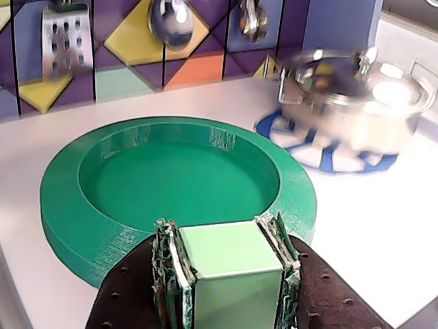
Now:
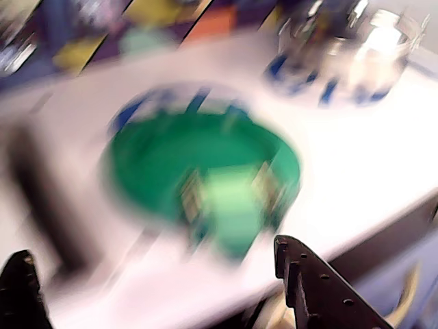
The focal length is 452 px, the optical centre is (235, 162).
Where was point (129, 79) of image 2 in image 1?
[101, 121]
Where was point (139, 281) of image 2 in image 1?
out of view
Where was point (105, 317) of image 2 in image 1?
out of view
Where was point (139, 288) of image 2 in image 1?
out of view
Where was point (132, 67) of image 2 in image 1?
[107, 107]
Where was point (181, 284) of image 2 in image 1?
out of view
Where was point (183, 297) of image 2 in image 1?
out of view
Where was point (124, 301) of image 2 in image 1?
out of view
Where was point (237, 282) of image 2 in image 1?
out of view
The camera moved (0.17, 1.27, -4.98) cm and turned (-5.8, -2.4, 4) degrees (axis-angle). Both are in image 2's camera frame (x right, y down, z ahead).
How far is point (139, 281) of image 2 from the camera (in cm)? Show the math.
Same point in image 1: out of view, so can't triangulate
Depth ≈ 20.3 cm
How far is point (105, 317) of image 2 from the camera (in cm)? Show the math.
Same point in image 1: out of view, so can't triangulate
Depth ≈ 18.6 cm
